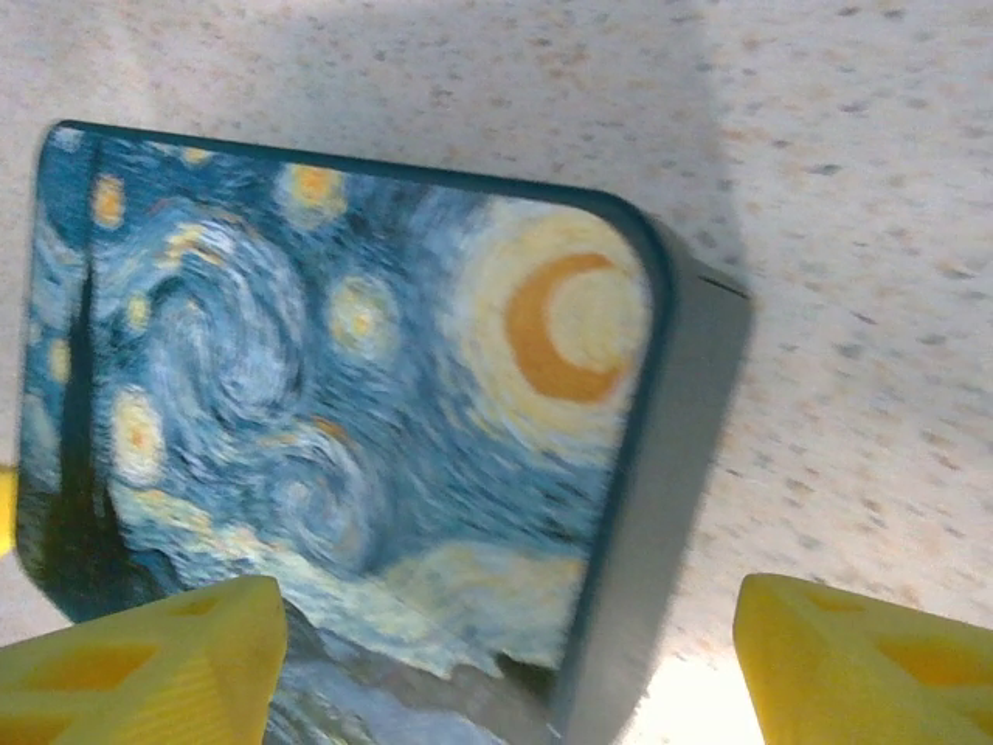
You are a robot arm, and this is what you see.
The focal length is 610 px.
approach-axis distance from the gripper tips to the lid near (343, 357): 1 inch
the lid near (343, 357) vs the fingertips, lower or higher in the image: Higher
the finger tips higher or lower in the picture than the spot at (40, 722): Higher
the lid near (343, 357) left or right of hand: Left
